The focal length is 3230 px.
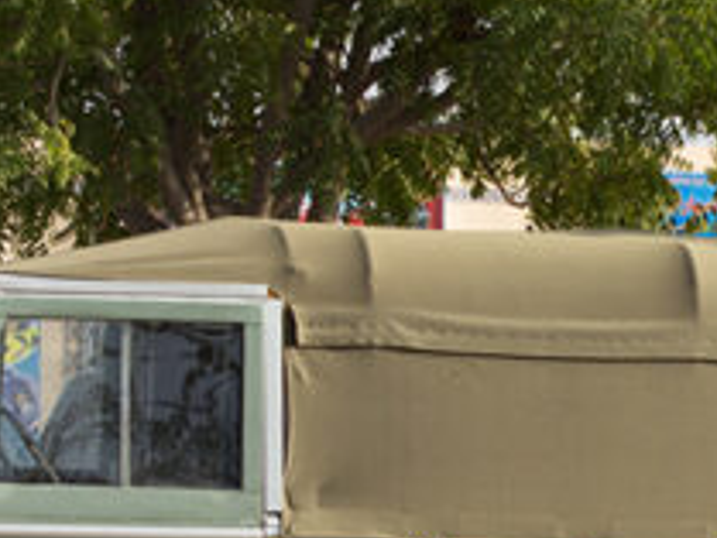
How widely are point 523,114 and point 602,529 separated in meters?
2.55

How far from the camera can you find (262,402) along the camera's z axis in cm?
792

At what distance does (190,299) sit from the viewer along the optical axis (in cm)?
792

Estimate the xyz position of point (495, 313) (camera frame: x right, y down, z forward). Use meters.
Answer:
(0.34, 0.11, 8.07)

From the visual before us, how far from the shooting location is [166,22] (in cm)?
1070

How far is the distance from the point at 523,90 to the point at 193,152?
4.17 feet

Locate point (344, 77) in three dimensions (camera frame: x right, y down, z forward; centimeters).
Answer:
(-4, -65, 1101)

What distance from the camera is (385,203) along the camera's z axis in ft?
39.1

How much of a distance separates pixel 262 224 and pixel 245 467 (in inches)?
27.5

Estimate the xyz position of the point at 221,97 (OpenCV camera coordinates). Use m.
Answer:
(-0.45, -0.56, 10.76)

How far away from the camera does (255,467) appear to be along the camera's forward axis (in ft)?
25.9

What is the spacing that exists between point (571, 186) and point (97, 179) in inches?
71.0

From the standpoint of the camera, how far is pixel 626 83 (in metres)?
9.89

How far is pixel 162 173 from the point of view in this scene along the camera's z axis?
34.7 feet

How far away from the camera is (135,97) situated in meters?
10.5

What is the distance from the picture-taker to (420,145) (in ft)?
39.2
